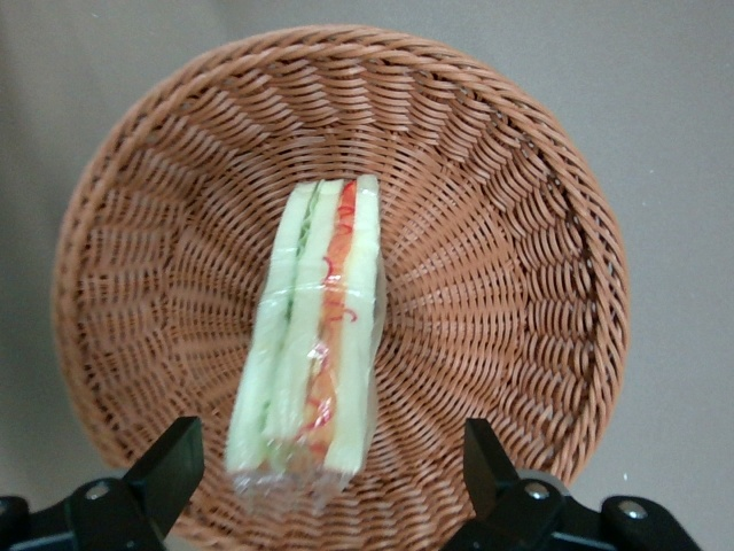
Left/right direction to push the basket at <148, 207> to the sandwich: right.
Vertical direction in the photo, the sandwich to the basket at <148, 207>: up.
